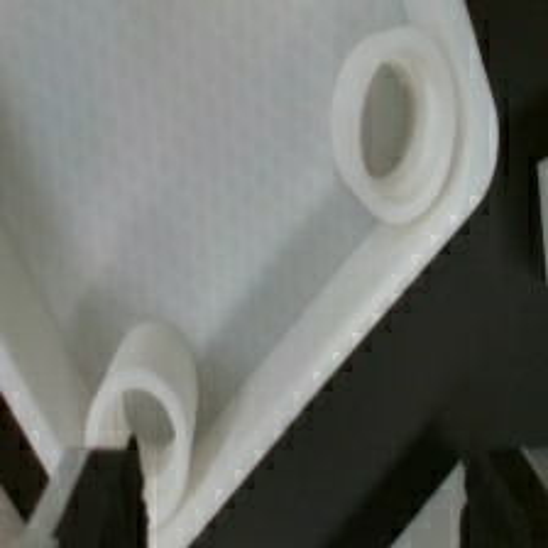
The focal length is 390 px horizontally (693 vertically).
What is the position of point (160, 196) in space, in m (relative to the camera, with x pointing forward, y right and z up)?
(0.142, -0.043, 0.015)

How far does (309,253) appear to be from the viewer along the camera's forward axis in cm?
14.9

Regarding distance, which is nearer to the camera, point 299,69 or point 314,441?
point 299,69

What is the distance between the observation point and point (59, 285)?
143 millimetres

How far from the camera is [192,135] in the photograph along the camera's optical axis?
5.49 inches

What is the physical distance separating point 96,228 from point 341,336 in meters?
0.093

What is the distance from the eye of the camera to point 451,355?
16.1 cm

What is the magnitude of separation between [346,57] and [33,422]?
0.138 metres

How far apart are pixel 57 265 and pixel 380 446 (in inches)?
5.25

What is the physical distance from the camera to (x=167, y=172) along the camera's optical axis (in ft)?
0.461

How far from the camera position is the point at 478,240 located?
6.09 inches

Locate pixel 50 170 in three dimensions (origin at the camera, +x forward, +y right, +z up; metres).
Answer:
(0.137, -0.081, 0.020)

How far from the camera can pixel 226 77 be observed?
0.138 m

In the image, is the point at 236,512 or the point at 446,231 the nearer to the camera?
the point at 446,231

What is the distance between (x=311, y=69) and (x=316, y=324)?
5.4 centimetres

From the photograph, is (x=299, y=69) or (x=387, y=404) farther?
(x=387, y=404)

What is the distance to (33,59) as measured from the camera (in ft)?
0.433

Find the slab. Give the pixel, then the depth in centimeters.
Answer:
(209, 184), 14.2 centimeters
